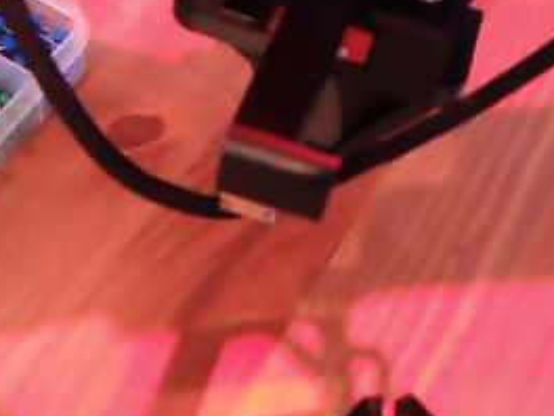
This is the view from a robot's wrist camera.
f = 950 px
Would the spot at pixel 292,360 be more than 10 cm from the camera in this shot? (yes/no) Yes
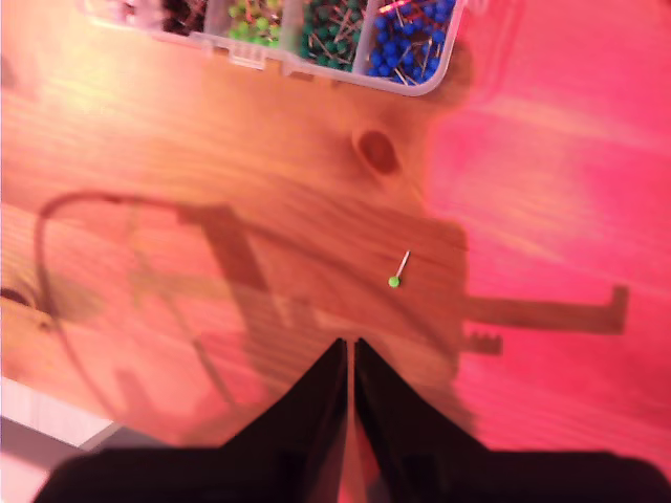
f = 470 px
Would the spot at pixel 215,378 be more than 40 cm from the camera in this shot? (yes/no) No
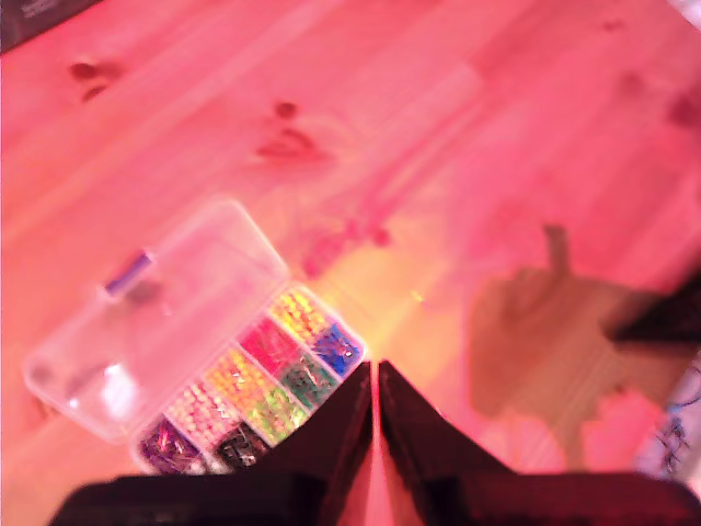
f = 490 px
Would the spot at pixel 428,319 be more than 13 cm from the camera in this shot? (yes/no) Yes
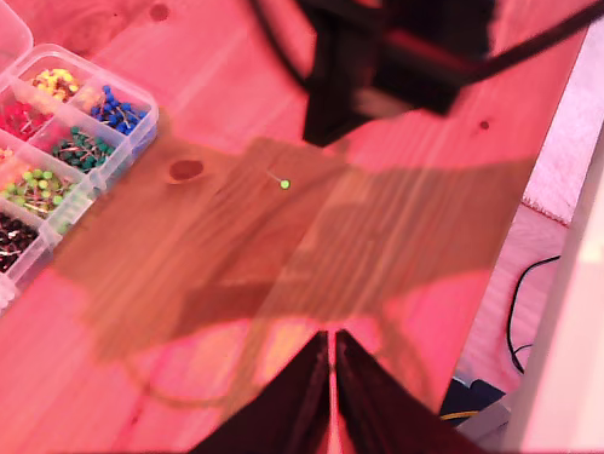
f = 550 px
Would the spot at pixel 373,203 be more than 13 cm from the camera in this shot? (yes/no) Yes
